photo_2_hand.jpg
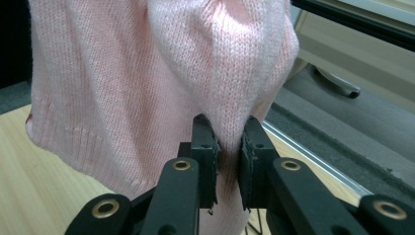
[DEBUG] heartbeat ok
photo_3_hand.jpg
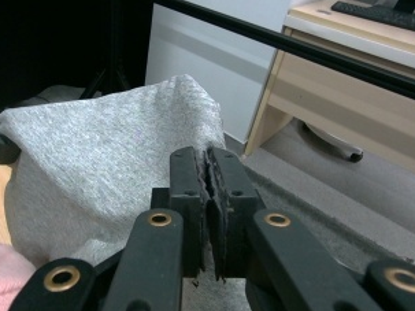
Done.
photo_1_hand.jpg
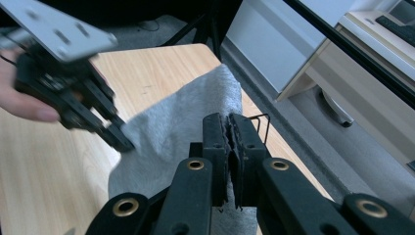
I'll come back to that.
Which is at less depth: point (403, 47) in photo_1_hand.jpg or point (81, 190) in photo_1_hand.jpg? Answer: Point (81, 190) in photo_1_hand.jpg.
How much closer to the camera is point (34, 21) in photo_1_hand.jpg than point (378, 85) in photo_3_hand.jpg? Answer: 65.8 centimeters.
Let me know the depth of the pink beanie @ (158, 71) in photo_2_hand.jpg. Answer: About 11.8 centimeters.
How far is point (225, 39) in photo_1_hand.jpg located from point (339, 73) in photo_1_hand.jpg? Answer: About 100.9 centimeters.
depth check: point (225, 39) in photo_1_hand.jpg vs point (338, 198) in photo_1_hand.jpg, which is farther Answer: Point (225, 39) in photo_1_hand.jpg.
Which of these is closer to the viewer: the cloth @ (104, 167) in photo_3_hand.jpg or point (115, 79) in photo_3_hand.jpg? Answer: The cloth @ (104, 167) in photo_3_hand.jpg.
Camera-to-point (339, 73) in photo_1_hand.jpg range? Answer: About 129.9 centimeters.
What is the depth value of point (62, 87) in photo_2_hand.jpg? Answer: About 12.1 centimeters.
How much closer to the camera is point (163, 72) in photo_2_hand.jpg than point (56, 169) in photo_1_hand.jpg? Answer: 25.7 centimeters.
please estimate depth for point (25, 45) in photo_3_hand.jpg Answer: About 130.6 centimeters.
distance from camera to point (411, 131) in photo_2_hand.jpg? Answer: About 146.4 centimeters.
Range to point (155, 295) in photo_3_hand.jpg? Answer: About 4.8 centimeters.
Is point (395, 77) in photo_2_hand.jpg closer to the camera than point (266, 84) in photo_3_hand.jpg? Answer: Yes.
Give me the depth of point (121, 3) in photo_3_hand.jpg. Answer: About 129.6 centimeters.
